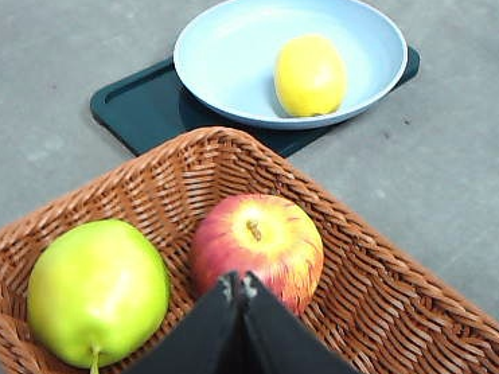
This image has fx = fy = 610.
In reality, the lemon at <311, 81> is 57 mm wide.
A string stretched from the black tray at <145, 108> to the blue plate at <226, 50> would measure 102 mm.
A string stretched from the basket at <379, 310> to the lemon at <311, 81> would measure 195 mm.
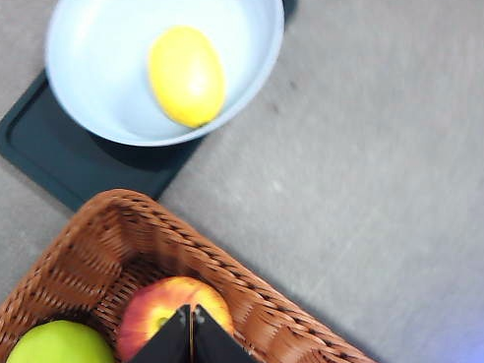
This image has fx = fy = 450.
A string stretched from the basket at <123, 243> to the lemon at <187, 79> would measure 135 mm.
